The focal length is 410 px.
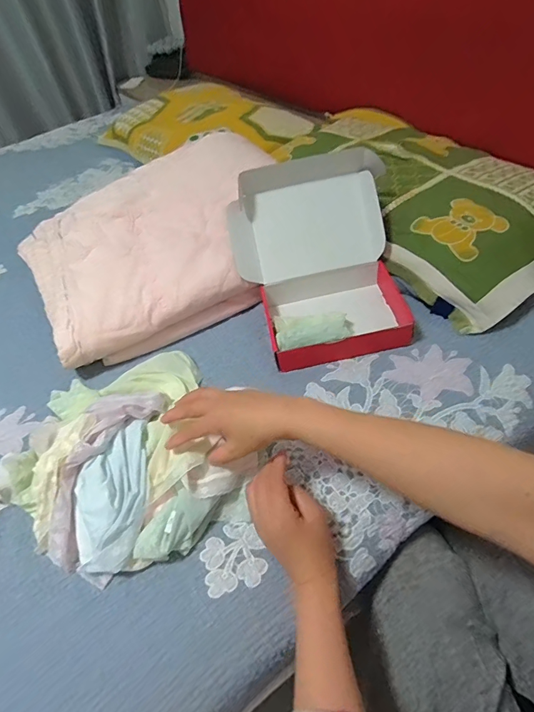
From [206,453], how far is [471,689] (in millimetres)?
349

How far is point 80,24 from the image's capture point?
1.461 metres

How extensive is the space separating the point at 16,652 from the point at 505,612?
1.670ft

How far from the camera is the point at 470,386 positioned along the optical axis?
1.811 ft

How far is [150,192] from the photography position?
785 millimetres

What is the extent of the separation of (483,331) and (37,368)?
69.0cm

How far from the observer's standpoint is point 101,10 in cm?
147.8

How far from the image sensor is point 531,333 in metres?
0.590

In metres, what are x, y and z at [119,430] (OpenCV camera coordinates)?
(-0.177, 0.089, 0.492)

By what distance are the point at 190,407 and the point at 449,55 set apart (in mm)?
1213

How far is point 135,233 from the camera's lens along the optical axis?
0.719m

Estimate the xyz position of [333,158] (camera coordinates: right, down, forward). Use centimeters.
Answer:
(10.5, -31.2, 65.1)

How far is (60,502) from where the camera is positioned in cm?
44.5

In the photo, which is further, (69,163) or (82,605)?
(69,163)

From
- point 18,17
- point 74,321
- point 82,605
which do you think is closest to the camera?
point 82,605

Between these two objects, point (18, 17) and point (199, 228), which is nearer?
point (199, 228)

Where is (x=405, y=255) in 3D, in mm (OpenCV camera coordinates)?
(220, -159, 653)

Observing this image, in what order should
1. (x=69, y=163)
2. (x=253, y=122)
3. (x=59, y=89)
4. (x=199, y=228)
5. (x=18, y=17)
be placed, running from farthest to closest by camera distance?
1. (x=59, y=89)
2. (x=18, y=17)
3. (x=69, y=163)
4. (x=253, y=122)
5. (x=199, y=228)

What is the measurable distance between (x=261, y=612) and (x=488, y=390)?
392mm

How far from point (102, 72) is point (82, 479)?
5.755 ft

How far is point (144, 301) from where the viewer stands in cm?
62.6

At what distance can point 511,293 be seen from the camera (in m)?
0.603

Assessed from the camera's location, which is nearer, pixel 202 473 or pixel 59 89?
pixel 202 473
